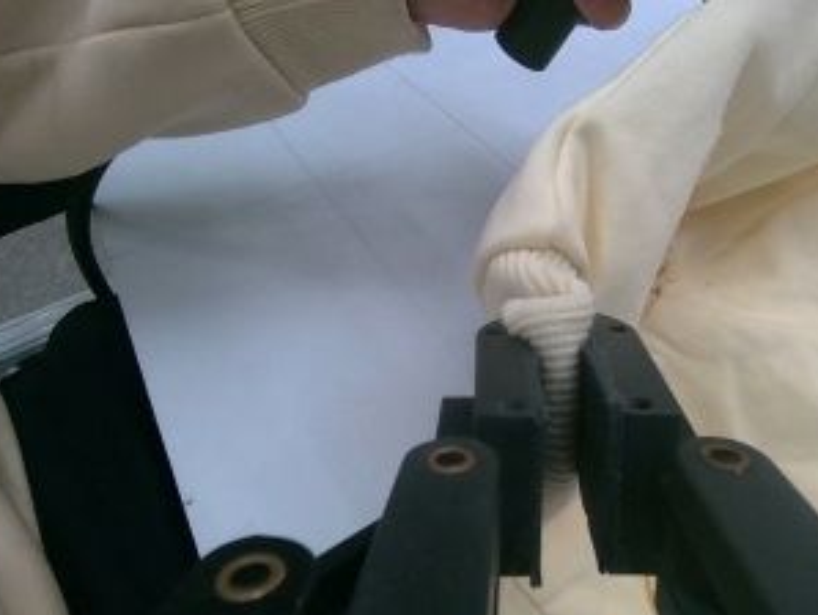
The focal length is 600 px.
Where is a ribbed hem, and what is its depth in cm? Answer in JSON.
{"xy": [319, 37], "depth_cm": 20.7}
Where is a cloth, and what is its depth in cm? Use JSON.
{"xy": [59, 78], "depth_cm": 20.7}
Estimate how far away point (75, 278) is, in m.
1.19
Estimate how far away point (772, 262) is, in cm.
24.4
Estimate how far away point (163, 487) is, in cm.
28.0
